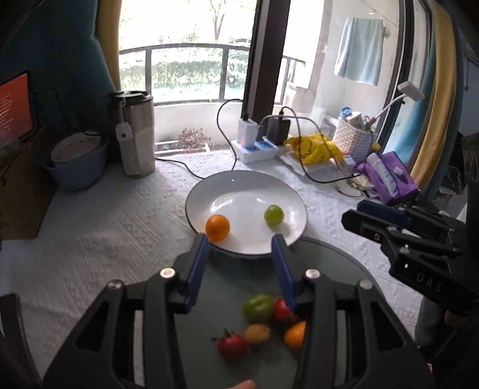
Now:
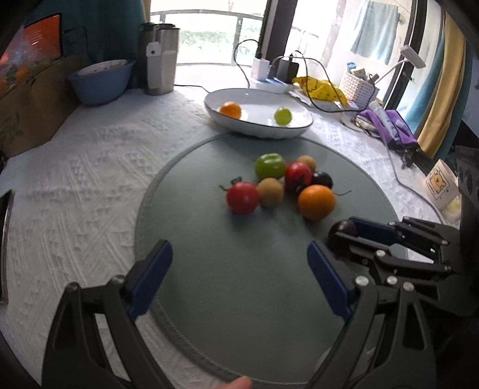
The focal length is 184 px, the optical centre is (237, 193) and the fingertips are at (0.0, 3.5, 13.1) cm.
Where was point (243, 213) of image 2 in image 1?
[234, 358]
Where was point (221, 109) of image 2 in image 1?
[206, 229]
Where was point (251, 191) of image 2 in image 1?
[239, 345]
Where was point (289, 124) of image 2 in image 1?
[281, 227]
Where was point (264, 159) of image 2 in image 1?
[252, 304]
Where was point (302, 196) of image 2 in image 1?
[288, 336]
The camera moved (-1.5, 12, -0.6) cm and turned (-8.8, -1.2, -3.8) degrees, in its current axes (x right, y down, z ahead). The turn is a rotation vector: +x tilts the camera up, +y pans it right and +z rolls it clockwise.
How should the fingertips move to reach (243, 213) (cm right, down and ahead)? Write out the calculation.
In image 1: (234, 358)
Lens distortion: too large to triangulate
Depth by eye ~ 15.2 cm
Right of the camera = (x - centre x) * depth / focal length = (243 - 237) * 15.2 / 184 = 0.5 cm
Down from the camera = (y - centre y) * depth / focal length = (213 - 193) * 15.2 / 184 = 1.7 cm
From the fingertips = (right, down, depth) - fingertips = (0.5, 1.7, 15.2) - (0.0, 3.5, 13.1) = (0.5, -1.8, 2.1) cm
Between the fingers? no
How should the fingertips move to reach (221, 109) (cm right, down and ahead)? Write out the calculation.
In image 1: (206, 229)
Lens distortion: too large to triangulate
Depth by eye ~ 23.3 cm
Right of the camera ~ -2.2 cm
Down from the camera ~ -11.5 cm
From the fingertips = (right, down, depth) - fingertips = (-2.2, -11.5, 23.3) - (0.0, 3.5, 13.1) = (-2.2, -15.0, 10.2) cm
Between the fingers? no
